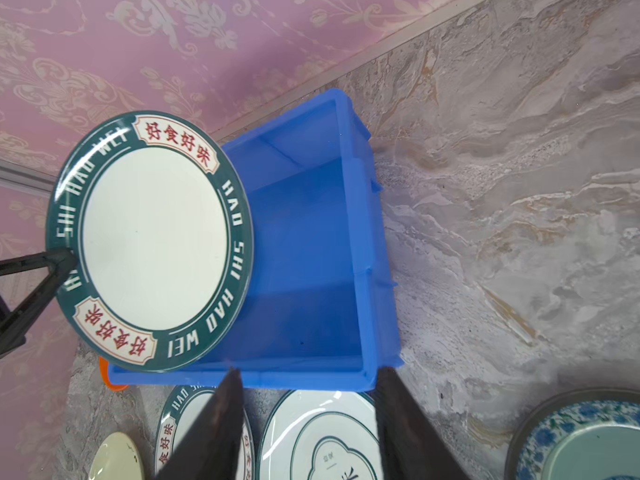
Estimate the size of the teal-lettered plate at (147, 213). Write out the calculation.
Physical size: about 18.1 cm
Edge pixels: (125, 113), (175, 368)
Size in pixels = sqrt((175 - 125)^2 + (368 - 113)^2) = 260 px
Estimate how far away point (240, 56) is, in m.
0.446
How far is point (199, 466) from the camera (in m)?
0.065
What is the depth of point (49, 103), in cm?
51.5
